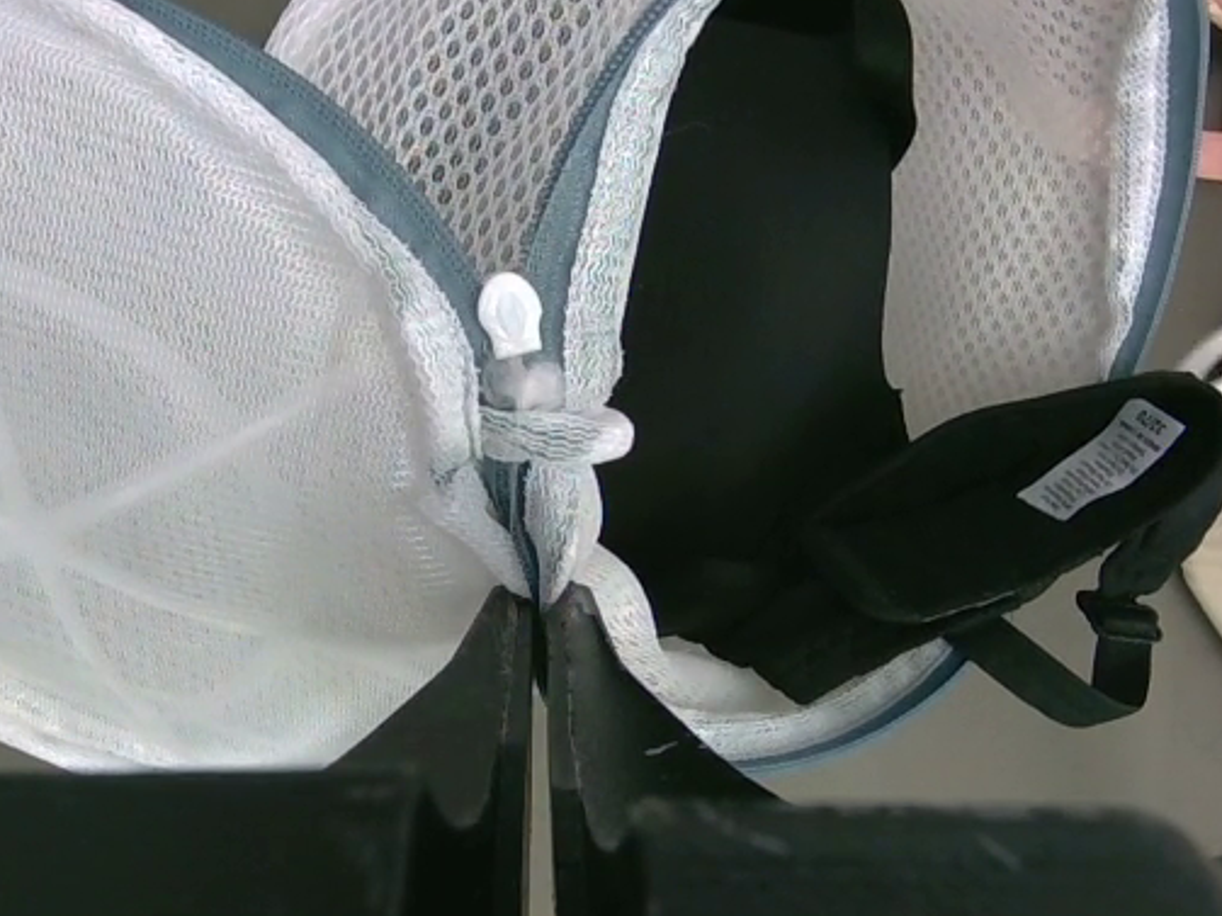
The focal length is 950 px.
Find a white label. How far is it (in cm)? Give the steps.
Location: (1145, 431)
Edges: (1045, 513), (1164, 413)
Size in pixels = √((1164 - 1045)² + (513 - 413)²) = 155 px
Physical size ≈ 2.9 cm
Distance from the camera = focal length × physical size / size in pixels = 950 × 2.9 / 155 = 17.8 cm
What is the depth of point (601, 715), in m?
0.093
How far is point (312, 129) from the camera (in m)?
0.115
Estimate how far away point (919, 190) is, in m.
0.202
